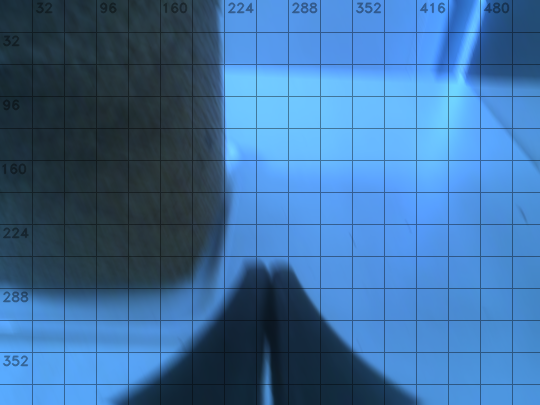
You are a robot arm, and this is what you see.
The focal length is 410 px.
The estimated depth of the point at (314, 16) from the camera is 112.6 centimetres.
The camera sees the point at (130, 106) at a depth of 21.9 centimetres.
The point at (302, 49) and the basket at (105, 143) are 103.3 centimetres apart.
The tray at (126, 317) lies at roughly 29.4 centimetres from the camera.
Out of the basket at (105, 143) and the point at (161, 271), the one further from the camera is the point at (161, 271).
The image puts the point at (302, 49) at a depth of 117.4 centimetres.
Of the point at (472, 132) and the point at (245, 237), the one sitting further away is the point at (472, 132).
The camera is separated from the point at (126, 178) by 24.1 centimetres.
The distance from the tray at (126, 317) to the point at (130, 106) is 15.6 centimetres.
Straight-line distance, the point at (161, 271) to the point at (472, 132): 42.9 centimetres.
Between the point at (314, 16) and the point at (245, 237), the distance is 92.1 centimetres.
